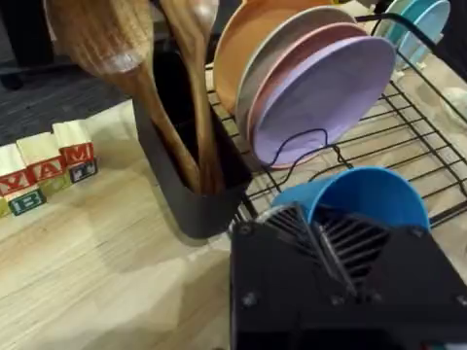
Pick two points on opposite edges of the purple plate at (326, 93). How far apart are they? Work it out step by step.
True span ≈ 16.9 cm
Opposite edges: (254, 152), (390, 44)
Apparent span = √((390 − 254)² + (152 − 44)²) = 174 px
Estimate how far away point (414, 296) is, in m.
0.12
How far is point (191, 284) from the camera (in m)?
0.34
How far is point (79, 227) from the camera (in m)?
0.35
